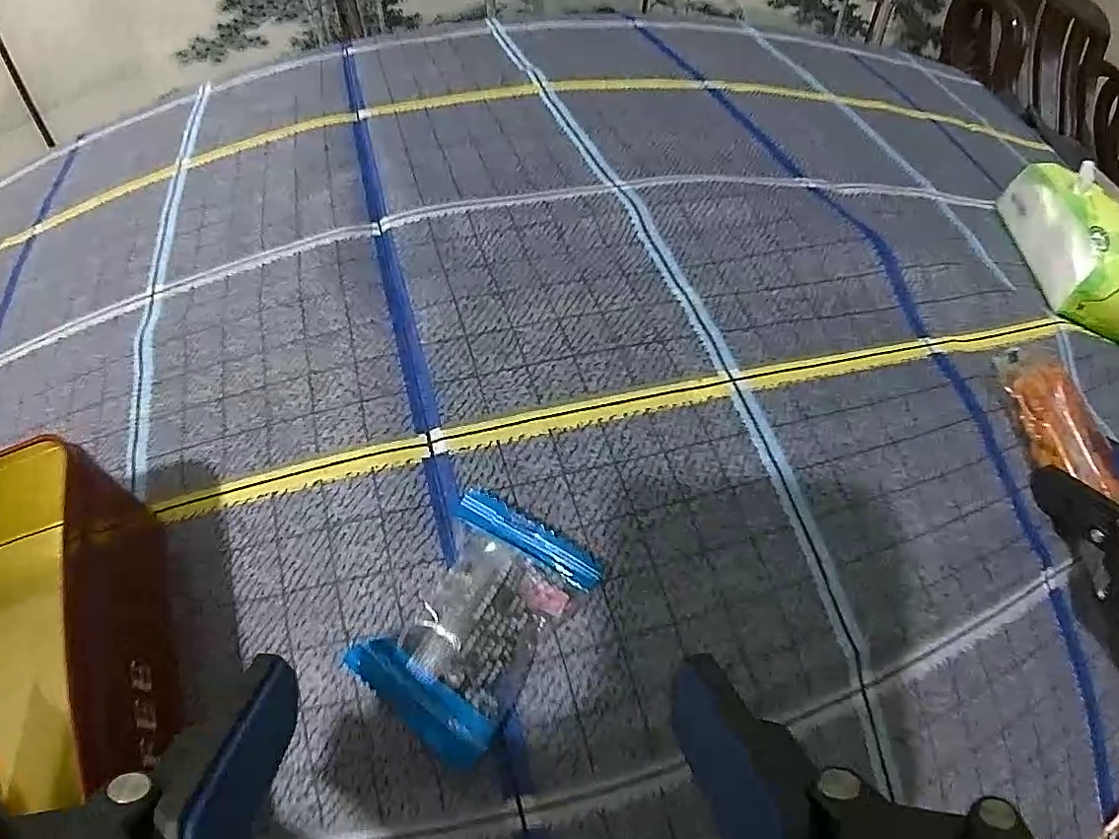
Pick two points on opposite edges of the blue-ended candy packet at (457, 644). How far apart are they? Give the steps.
True span ≈ 6.0 cm
Edge pixels: (402, 718), (546, 527)
Span in the image = sqrt((546 - 402)^2 + (718 - 527)^2) = 239 px
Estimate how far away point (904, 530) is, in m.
0.165
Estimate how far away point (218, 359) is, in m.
0.203
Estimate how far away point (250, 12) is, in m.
0.569
